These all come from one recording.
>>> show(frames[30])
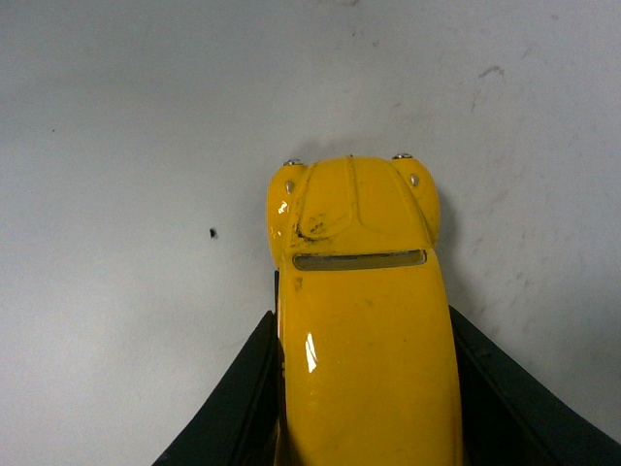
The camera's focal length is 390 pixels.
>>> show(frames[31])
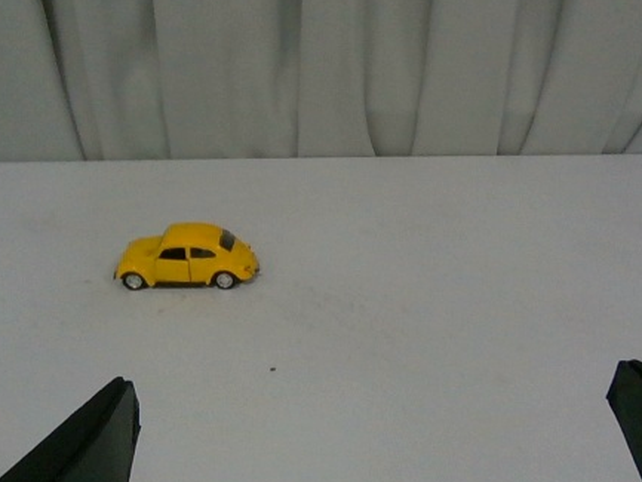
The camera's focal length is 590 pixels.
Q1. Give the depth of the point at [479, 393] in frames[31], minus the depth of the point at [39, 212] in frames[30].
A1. 284 mm

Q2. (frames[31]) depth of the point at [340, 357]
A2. 436 mm

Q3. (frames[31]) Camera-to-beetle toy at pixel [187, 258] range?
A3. 465 mm

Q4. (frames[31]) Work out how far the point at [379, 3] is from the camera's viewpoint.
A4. 599 mm

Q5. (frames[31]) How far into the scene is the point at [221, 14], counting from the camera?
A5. 582 mm

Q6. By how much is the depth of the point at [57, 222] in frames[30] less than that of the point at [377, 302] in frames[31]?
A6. 372 mm

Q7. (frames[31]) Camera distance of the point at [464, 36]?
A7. 608 mm

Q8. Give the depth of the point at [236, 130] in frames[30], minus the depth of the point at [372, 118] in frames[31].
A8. -535 mm

